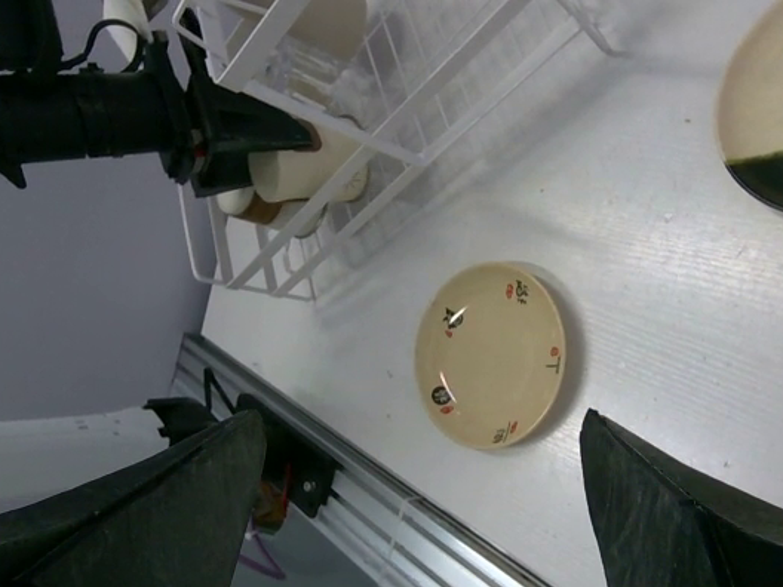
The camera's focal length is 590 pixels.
Q1. Euclidean distance, fingertips → the plate seen at [490, 344]? Give it in inches. Reply in plain English.
A1. About 13.5 in straight-line.

